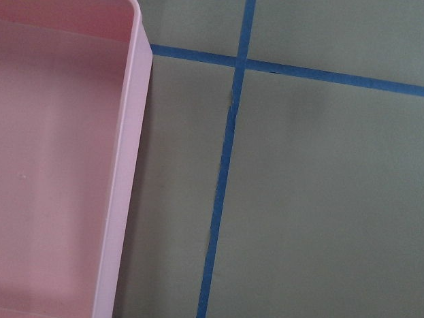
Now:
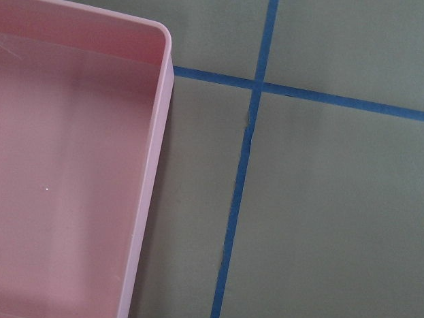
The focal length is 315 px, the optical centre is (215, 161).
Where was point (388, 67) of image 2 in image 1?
[377, 39]
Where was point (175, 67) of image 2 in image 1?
[152, 45]
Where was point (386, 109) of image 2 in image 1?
[375, 84]
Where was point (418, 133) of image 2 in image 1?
[409, 108]
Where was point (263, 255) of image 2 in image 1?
[251, 238]
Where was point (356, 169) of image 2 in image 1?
[346, 147]
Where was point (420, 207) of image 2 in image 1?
[413, 185]
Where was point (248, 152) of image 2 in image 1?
[232, 132]
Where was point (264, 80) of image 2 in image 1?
[247, 57]
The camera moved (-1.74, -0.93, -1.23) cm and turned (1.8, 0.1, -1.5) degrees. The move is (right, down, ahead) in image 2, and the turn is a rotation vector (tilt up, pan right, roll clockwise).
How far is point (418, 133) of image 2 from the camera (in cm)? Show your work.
Match in image 1: (409, 108)
Lens distortion: small
Corrected for the turn = (409, 108) rotated by (-1.8, -0.1, 1.5) degrees = (409, 123)
Shift in y = 123 - 133 = -10 px
Pixels from centre = 123 - 161 = -38 px
Depth = (focal length * move down - pixels from centre * move ahead) / shift = (315 * (-0.93) - (-38) * (-1.23)) / (-10) = (-292.95 - 46.74) / (-10) = -339.69 / (-10) = 34.0 cm
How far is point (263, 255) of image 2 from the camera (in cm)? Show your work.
Match in image 1: (251, 238)
Lens distortion: small
Corrected for the turn = (251, 238) rotated by (-1.8, -0.1, 1.5) degrees = (249, 249)
Shift in x = 249 - 263 = -14 px
Pixels from centre = 249 - 215 = 34 px
Depth = (focal length * move right - pixels from centre * move ahead) / shift = (315 * (-1.74) - 34 * (-1.23)) / (-14) = (-548.1 - (-41.82)) / (-14) = -506.28 / (-14) = 36.2 cm
